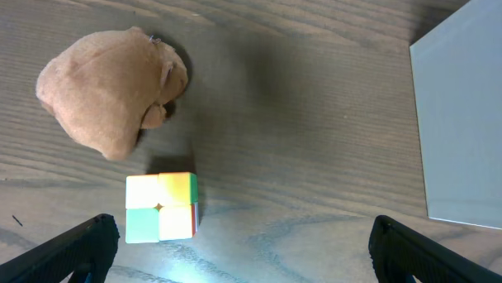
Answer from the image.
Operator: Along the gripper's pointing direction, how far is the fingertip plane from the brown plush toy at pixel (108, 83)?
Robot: Around 112 mm
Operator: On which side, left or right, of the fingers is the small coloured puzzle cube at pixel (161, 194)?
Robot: Left
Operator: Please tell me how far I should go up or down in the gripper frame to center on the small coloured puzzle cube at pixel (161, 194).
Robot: Down: 58 mm
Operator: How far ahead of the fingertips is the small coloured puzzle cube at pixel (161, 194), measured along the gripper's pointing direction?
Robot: Around 91 mm
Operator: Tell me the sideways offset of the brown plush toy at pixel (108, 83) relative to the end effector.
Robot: Left: 91 mm
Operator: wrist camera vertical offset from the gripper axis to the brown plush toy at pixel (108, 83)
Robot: Up: 22 mm
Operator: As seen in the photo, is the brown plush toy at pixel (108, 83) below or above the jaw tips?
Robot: Above
